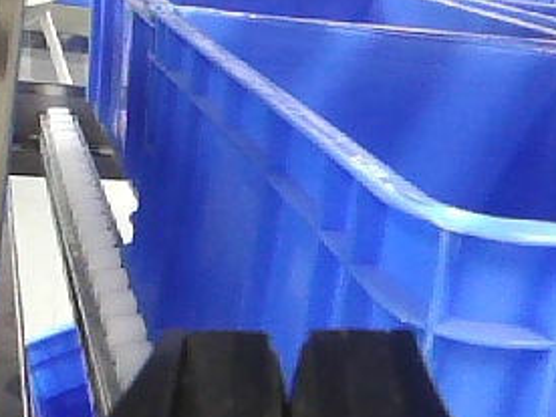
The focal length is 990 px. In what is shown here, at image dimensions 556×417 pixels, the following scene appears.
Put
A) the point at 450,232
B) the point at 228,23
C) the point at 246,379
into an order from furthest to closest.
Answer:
the point at 228,23 > the point at 450,232 > the point at 246,379

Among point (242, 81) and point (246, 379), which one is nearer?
point (246, 379)

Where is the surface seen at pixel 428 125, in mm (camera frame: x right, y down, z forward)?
(107, -59, 703)

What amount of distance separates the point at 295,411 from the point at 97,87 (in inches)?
26.92

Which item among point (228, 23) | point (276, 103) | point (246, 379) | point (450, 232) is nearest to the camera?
point (246, 379)

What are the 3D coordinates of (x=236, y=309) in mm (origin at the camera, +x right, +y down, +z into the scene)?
(-16, 38, 380)

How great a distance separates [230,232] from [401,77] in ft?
1.08

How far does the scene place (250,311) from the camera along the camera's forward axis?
364 millimetres

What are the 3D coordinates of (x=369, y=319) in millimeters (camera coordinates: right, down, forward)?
(25, 30, 275)

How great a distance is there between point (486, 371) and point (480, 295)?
20 millimetres

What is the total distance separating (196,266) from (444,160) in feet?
0.99

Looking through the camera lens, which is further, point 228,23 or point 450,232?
point 228,23

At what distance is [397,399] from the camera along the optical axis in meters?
0.10

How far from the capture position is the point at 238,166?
371 mm

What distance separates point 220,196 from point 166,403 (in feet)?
1.00

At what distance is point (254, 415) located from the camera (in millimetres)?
97

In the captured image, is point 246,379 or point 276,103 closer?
point 246,379

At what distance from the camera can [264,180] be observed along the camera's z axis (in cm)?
34.4

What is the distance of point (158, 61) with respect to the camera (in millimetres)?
539

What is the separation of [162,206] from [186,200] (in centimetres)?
6.0

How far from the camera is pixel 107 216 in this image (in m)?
0.64

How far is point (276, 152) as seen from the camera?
0.33m

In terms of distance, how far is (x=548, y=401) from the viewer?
25.8cm
